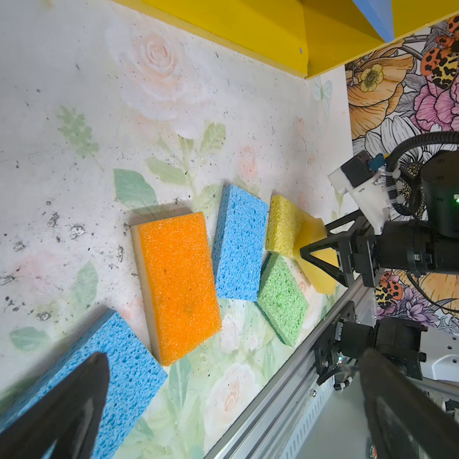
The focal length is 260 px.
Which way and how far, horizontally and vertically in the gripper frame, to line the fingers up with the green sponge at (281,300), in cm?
6.7 centimetres to the right, 16.5 centimetres down
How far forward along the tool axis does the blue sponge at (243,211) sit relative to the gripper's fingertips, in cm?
Approx. 22.1 centimetres
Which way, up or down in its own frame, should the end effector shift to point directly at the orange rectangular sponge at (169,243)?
Down
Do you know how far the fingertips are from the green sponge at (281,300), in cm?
Approx. 27.7 centimetres
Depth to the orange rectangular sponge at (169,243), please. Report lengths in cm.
Approx. 22.5 centimetres
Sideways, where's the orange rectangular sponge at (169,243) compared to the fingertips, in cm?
5.5 centimetres to the left
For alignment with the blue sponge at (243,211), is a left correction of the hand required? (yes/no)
No
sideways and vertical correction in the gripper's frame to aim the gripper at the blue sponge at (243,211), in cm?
1.3 centimetres to the right, 4.1 centimetres down
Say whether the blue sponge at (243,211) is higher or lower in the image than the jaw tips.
Higher
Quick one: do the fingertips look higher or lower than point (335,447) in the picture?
Higher
